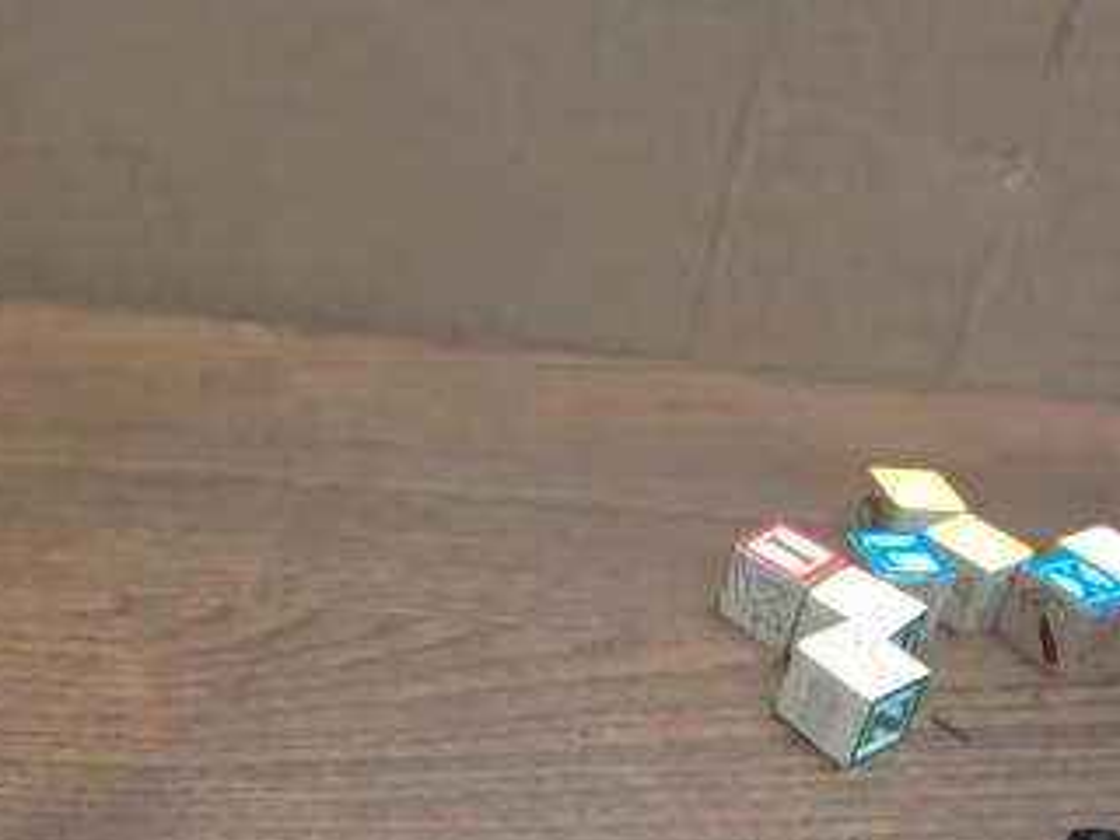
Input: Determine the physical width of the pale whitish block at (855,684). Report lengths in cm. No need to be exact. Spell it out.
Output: four centimetres
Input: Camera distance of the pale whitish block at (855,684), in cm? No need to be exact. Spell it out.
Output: thirty-five centimetres
